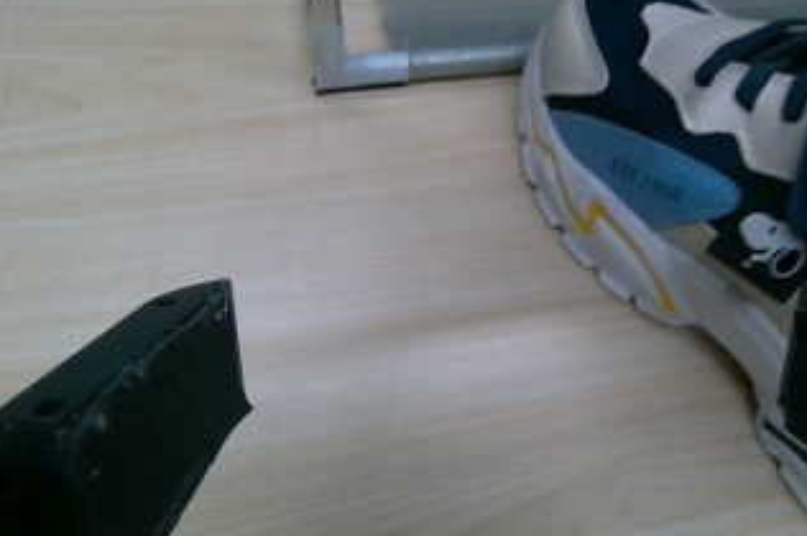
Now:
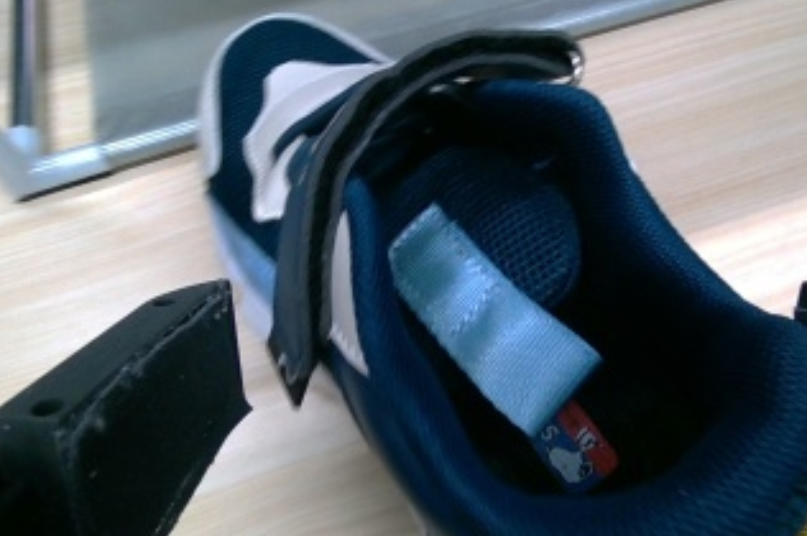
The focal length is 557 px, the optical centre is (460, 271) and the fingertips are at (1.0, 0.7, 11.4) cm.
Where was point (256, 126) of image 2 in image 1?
[647, 52]
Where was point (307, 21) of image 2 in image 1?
out of view
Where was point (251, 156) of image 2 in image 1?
[658, 77]
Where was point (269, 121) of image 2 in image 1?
[664, 49]
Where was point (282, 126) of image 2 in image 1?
[691, 53]
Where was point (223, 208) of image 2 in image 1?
[603, 122]
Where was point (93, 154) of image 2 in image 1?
[401, 61]
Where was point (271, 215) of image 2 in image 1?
[713, 129]
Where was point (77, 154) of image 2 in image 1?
[385, 58]
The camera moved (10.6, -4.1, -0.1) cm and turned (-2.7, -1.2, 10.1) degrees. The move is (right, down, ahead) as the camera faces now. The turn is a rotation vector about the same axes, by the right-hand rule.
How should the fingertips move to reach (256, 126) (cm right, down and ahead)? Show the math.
Same point in image 1: (647, 52)
Lens distortion: small
Corrected for the turn = (647, 52) rotated by (2.7, 1.2, -10.1) degrees = (619, -12)
Parallax in x = 619 - 256 = 363 px
Pixels from centre = 619 - 460 = 159 px
Depth = (focal length * move right - pixels from centre * move ahead) / parallax = (557 * 10.6 - 159 * (-0.1)) / 363 = (5904.2 - (-15.9)) / 363 = 5920.1 / 363 = 16.3 cm
Right of the camera = (x - centre x) * depth / focal length = (256 - 460) * 16.3 / 557 = -6.0 cm
Down from the camera = (y - centre y) * depth / focal length = (126 - 271) * 16.3 / 557 = -4.2 cm
Offset = (right, down, depth) - fingertips = (-6.0, -4.2, 16.3) - (1.0, 0.7, 11.4) = (-7.0, -4.9, 4.9) cm
Between the fingers? no
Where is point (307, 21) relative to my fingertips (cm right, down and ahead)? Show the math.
Same point in image 1: out of view, so can't triangulate
Estimated depth ~ 18.8 cm
Right of the camera = (x - centre x) * depth / focal length = (307 - 460) * 18.8 / 557 = -5.2 cm
Down from the camera = (y - centre y) * depth / focal length = (21 - 271) * 18.8 / 557 = -8.4 cm
Offset = (right, down, depth) - fingertips = (-5.2, -8.4, 18.8) - (1.0, 0.7, 11.4) = (-6.2, -9.1, 7.4) cm
Between the fingers? no
